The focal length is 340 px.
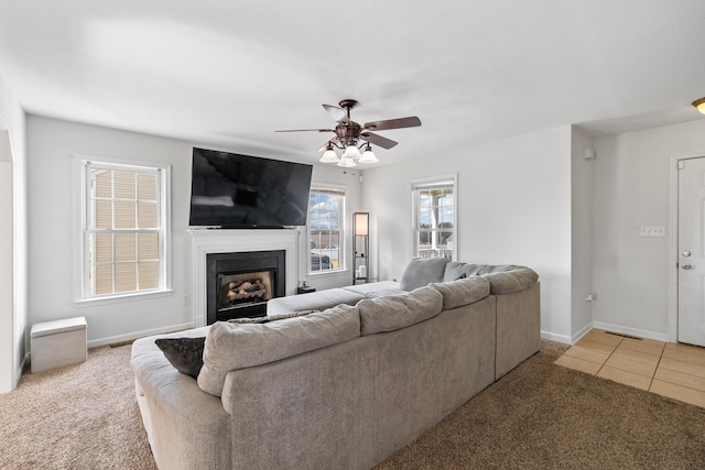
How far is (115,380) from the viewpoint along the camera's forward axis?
9.23ft

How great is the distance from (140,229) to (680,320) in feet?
20.0

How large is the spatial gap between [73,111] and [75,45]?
1483 mm

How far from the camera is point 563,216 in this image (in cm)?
363

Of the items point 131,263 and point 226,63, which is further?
point 131,263

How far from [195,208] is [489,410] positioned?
370cm

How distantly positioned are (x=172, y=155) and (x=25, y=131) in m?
1.28

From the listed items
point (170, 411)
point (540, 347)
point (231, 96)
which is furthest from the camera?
point (540, 347)

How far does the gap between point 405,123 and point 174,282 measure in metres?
3.34

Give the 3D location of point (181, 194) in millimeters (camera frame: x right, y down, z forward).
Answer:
(-2119, -504, 4145)

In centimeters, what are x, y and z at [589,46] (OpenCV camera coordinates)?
(145, -115, 204)

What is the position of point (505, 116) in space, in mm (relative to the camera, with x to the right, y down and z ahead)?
(1500, -1169, 3293)

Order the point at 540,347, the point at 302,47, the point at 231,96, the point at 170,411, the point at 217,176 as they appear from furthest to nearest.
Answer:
the point at 217,176 → the point at 540,347 → the point at 231,96 → the point at 302,47 → the point at 170,411

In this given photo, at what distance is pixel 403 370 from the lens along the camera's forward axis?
1895 mm

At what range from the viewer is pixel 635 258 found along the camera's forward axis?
12.7 ft

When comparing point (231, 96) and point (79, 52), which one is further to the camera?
point (231, 96)

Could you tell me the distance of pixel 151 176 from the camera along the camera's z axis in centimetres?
404

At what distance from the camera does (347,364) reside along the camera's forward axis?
1638 mm

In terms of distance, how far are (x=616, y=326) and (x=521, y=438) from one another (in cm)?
294

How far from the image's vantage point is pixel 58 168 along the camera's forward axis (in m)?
3.40

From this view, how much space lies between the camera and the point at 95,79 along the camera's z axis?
2.49 m

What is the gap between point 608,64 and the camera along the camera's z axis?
226 centimetres

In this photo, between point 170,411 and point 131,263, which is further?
point 131,263
